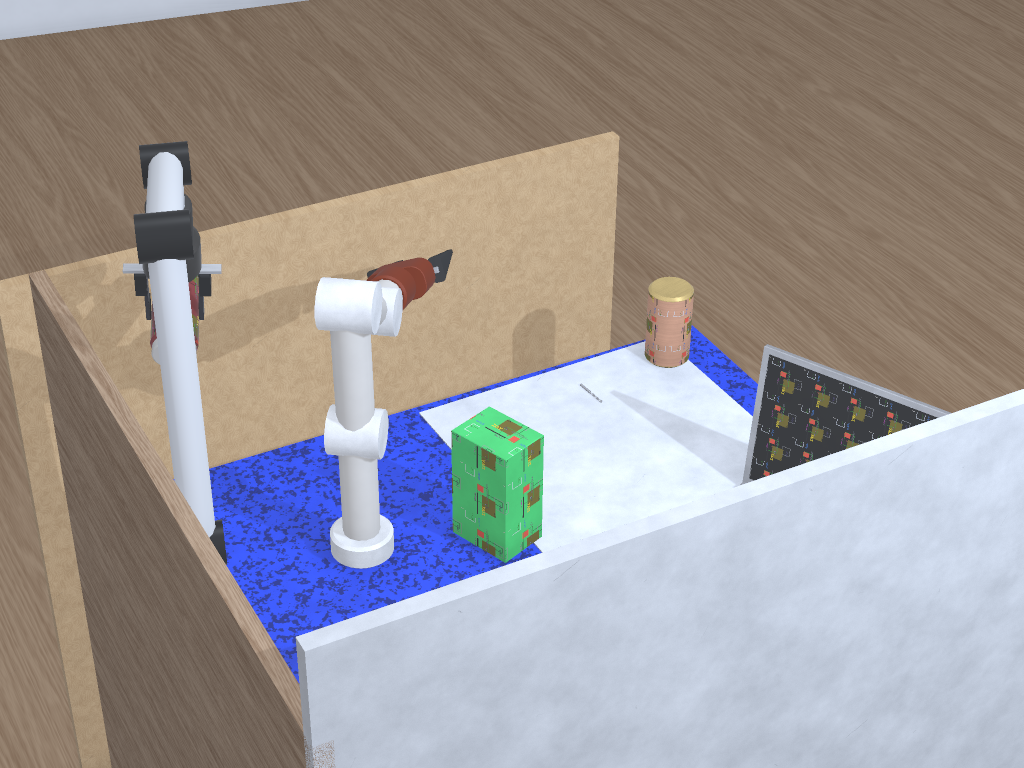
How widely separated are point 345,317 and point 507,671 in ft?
1.960

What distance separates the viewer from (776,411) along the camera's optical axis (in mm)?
2391

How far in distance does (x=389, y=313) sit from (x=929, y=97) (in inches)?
126.85

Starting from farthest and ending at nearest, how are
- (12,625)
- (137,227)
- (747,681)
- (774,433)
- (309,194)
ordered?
(309,194) → (12,625) → (774,433) → (137,227) → (747,681)

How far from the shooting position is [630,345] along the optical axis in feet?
9.054

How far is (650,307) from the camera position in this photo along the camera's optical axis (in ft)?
8.742

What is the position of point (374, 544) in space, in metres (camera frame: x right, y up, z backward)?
(-0.174, -0.203, -2.321)

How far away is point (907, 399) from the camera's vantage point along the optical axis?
227.0cm

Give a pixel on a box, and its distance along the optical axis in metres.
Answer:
[497, 483], 2.281 metres

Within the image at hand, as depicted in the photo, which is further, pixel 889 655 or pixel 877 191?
pixel 877 191

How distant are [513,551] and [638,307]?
1961 millimetres

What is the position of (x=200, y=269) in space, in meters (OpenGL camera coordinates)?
(-0.408, 0.150, -2.408)

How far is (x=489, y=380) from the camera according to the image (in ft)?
9.890

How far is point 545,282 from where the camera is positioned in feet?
9.720

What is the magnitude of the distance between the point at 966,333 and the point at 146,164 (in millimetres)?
2432

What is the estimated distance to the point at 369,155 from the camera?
15.913 ft

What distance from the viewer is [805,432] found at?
93.57 inches

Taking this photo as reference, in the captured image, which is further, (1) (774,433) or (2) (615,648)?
(1) (774,433)
